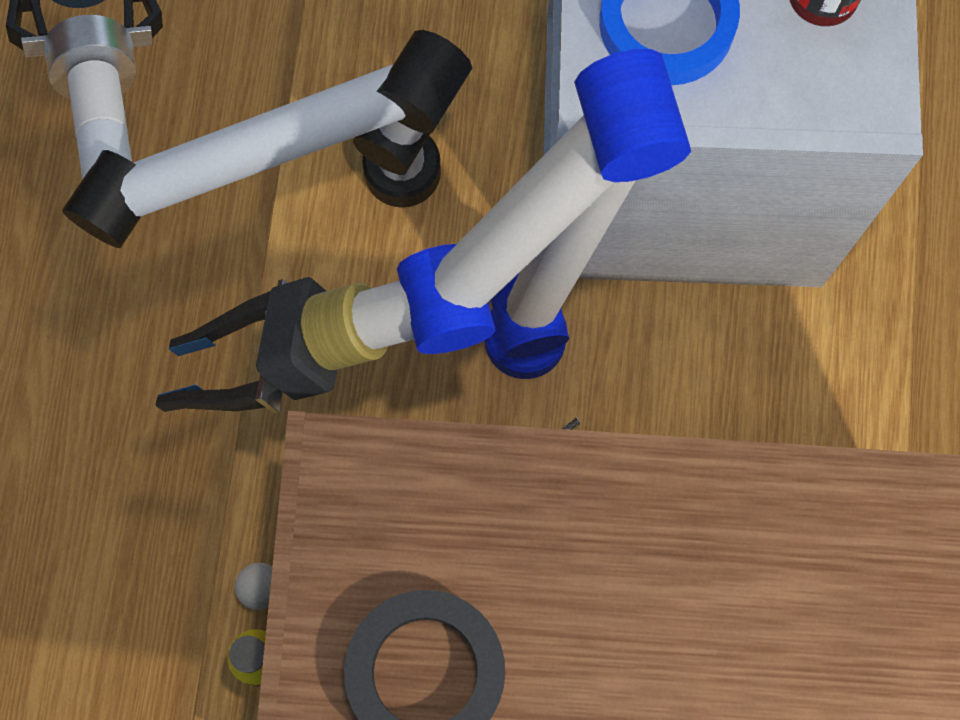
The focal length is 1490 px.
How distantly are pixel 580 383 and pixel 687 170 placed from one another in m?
0.315

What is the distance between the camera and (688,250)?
4.460 ft

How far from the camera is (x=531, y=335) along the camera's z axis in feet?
4.299

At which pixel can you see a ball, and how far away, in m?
[254,586], 1.336 m

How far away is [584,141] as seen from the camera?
3.140ft

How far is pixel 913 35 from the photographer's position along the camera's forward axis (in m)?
1.149

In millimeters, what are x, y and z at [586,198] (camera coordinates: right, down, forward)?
(71, -107, 986)

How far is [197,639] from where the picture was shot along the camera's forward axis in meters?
2.082

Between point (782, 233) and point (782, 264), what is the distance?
8.7 centimetres

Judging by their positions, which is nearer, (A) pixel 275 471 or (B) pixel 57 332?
(A) pixel 275 471

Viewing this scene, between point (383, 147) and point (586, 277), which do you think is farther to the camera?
point (586, 277)

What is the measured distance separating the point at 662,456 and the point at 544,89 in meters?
0.516

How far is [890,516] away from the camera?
44.01 inches

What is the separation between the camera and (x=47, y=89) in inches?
90.08

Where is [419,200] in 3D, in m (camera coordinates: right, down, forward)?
(-0.059, -0.157, 1.460)

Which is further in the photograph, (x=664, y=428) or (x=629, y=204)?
(x=664, y=428)

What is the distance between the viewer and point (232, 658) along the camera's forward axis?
48.38 inches

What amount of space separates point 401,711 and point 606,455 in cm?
24.4
